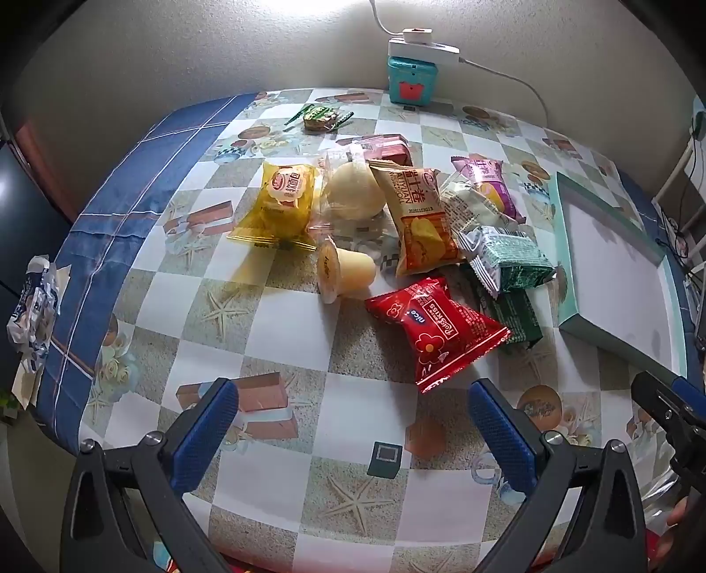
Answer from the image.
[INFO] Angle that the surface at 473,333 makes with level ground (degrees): 19 deg
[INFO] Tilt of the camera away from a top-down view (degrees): 28 deg
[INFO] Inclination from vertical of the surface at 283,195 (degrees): 65 deg
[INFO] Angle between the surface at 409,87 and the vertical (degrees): 8 deg
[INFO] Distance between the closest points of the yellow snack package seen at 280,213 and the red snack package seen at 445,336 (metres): 0.069 m
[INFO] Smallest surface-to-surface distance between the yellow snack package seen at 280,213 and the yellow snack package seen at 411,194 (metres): 0.051 m
